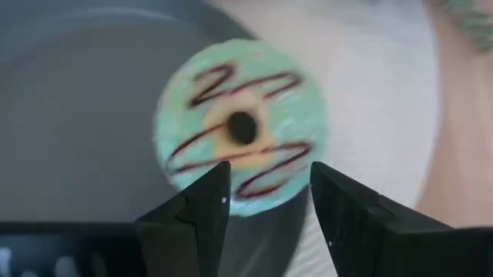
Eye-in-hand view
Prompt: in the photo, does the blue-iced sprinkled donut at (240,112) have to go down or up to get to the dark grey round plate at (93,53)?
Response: up

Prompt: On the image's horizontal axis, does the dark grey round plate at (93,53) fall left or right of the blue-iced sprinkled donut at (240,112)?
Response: left

